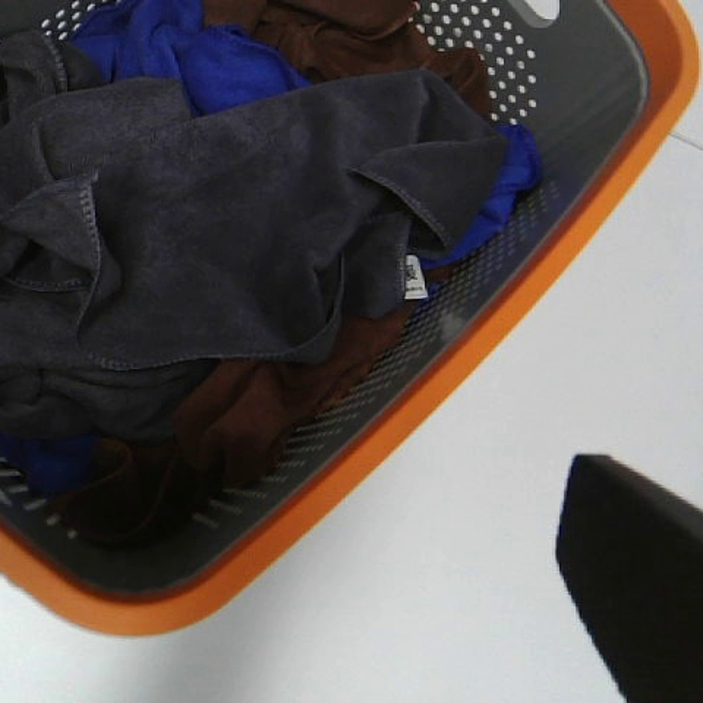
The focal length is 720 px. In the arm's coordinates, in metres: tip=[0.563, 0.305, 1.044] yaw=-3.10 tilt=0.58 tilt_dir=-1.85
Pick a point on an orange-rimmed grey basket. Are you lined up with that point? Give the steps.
Orange-rimmed grey basket: pixel (571, 101)
Spot straight below the gripper: (162, 473)
Error right in the image ≈ 0.211 m
Error up in the image ≈ 0.201 m
Image right, in the arm's axes = (cos(yaw), sin(yaw)) = (cos(-3.10), sin(-3.10)) = (-0.999, -0.042)
Image up, in the arm's axes = (-sin(yaw), cos(yaw)) = (0.042, -0.999)
Move = error right · image right + error up · image up = 0.211 · (-0.999, -0.042) + 0.201 · (0.042, -0.999) = (-0.202, -0.210) m
Goal = tip + move = (0.563, 0.305) + (-0.202, -0.210) = (0.361, 0.095) m
Distance to move = √((-0.202)² + (-0.210)²) = 0.291 m
Lined up (within 0.02 m)? 0.291 ≥ 0.02, so no
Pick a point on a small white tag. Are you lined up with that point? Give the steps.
Small white tag: pixel (413, 276)
Spot straight below the gripper: (162, 473)
Error right in the image ≈ 0.135 m
Error up in the image ≈ 0.108 m
Image right, in the arm's axes = (cos(yaw), sin(yaw)) = (cos(-3.10), sin(-3.10)) = (-0.999, -0.042)
Image up, in the arm's axes = (-sin(yaw), cos(yaw)) = (0.042, -0.999)
Move = error right · image right + error up · image up = 0.135 · (-0.999, -0.042) + 0.108 · (0.042, -0.999) = (-0.130, -0.114) m
Goal = tip + move = (0.563, 0.305) + (-0.130, -0.114) = (0.433, 0.191) m
Distance to move = √((-0.130)² + (-0.114)²) = 0.173 m
Lined up (within 0.02 m)? 0.173 ≥ 0.02, so no
